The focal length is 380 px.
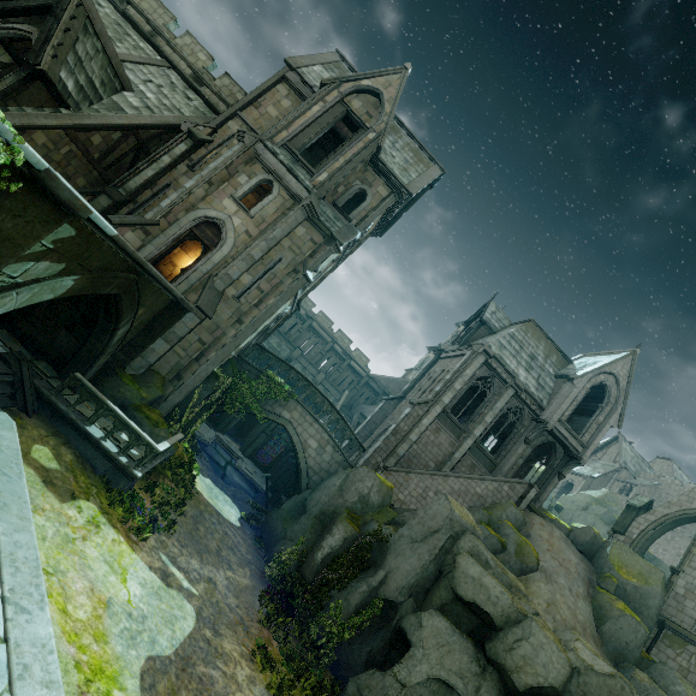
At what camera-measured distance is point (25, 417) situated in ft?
38.4

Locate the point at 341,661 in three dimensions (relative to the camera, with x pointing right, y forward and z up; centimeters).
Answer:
(-20, 1477, -1200)

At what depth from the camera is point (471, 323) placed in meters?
34.6

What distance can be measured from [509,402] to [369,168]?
1875cm

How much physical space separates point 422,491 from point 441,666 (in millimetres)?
11361

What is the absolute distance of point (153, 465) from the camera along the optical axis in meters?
14.2

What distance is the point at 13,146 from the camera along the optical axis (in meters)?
5.37

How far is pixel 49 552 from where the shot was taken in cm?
891

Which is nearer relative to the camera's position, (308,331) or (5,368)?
(5,368)

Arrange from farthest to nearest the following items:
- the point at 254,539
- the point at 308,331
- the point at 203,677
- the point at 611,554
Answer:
the point at 308,331 → the point at 611,554 → the point at 254,539 → the point at 203,677

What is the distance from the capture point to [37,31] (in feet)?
45.9

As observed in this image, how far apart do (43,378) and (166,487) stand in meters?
5.97

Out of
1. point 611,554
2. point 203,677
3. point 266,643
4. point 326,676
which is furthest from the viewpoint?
point 611,554

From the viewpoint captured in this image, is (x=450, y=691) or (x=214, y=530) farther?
(x=214, y=530)

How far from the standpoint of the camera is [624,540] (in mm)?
25647

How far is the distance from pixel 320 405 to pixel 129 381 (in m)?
12.2

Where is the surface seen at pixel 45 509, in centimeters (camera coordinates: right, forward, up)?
(-752, 983, -401)

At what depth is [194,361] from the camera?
1776cm

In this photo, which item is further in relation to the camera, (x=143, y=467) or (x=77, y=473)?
(x=143, y=467)

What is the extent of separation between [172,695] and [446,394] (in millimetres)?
21096

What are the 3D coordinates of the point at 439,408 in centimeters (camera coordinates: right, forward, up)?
(629, 2609, -409)

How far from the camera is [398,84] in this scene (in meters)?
20.6

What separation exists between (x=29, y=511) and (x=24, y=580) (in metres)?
1.71
